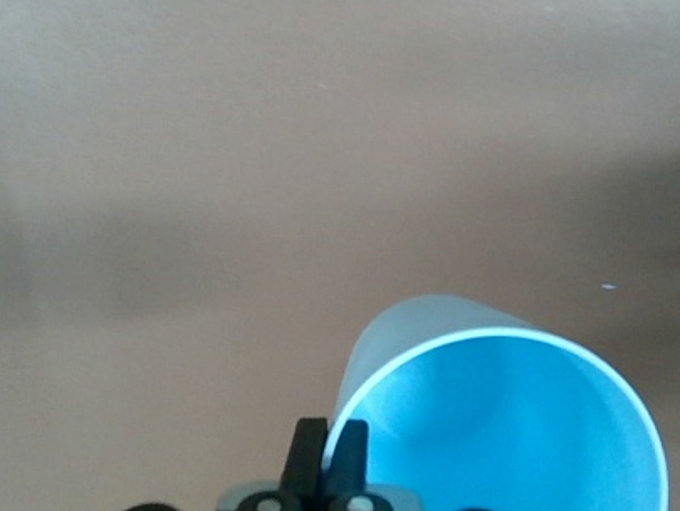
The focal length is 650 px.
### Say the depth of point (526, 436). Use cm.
About 19.8 cm

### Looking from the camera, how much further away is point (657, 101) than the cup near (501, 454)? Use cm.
About 20.2 cm

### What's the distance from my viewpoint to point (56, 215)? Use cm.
About 41.2 cm

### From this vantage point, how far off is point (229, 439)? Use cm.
About 47.5 cm

